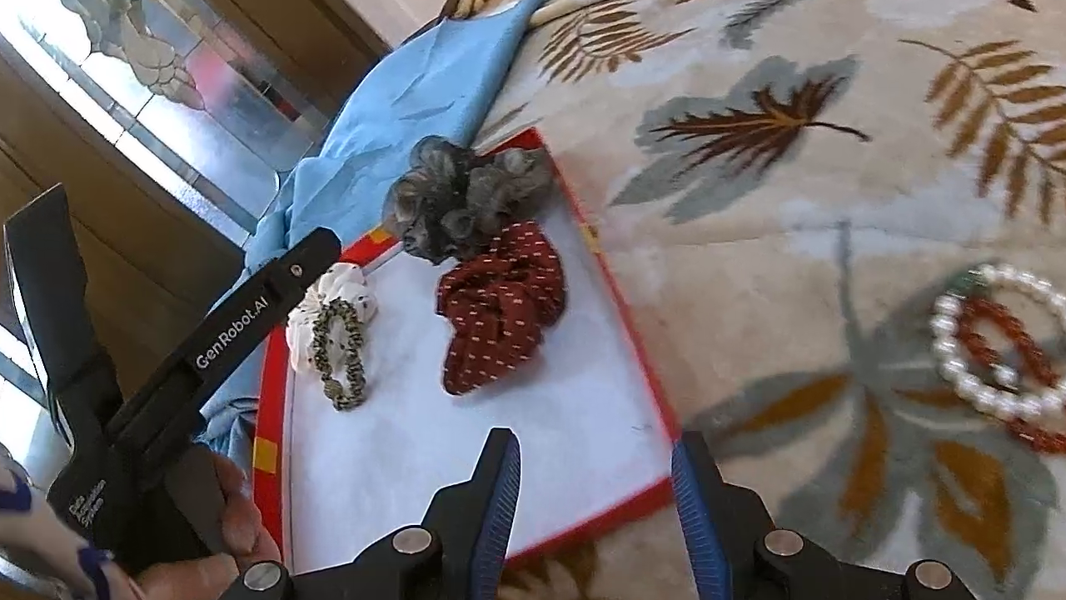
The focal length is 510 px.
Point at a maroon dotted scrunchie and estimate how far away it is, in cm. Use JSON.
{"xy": [498, 297], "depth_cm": 23.7}
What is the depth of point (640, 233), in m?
0.27
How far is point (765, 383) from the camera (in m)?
0.19
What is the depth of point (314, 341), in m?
0.31
